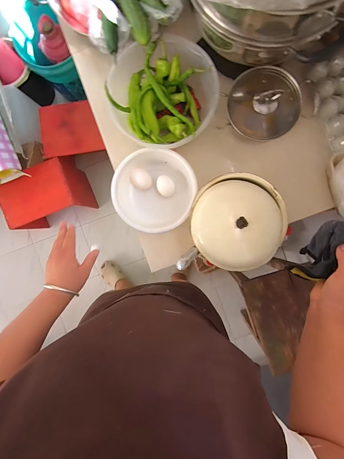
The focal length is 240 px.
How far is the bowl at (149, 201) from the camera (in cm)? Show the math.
Edge pixels: (110, 190), (197, 190)
Physical size ≈ 20.7 cm
Size in the image = 197 - 110 = 87 px
Distance = focal length × physical size / size in the image = 240 × 20.7 / 87 = 57.1 cm
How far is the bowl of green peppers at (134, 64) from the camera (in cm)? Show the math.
Edge pixels: (104, 83), (219, 83)
Physical size ≈ 25.9 cm
Size in the image = 219 - 104 = 115 px
Distance = focal length × physical size / size in the image = 240 × 25.9 / 115 = 54.1 cm
